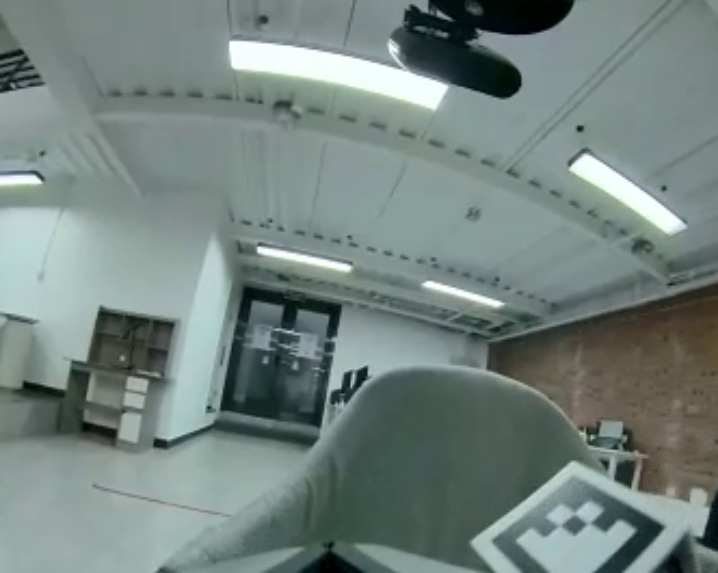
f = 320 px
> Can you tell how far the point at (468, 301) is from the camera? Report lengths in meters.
Around 4.857 meters
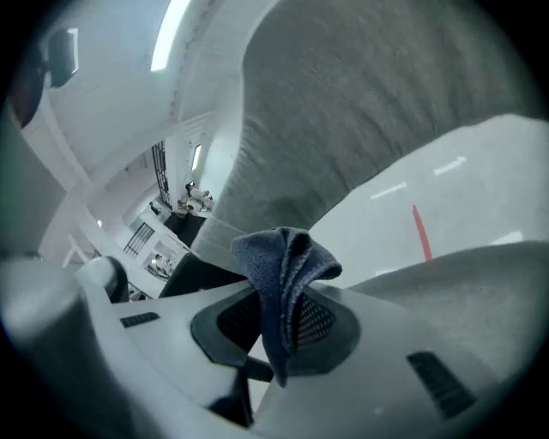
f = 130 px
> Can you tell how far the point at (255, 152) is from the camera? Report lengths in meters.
Around 0.128 meters
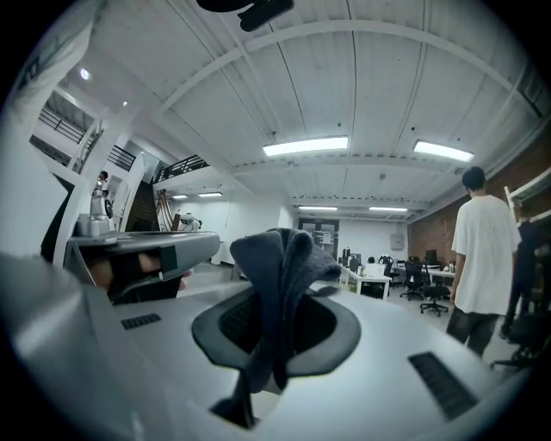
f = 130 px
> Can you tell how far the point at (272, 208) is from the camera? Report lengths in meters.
Around 3.865 meters
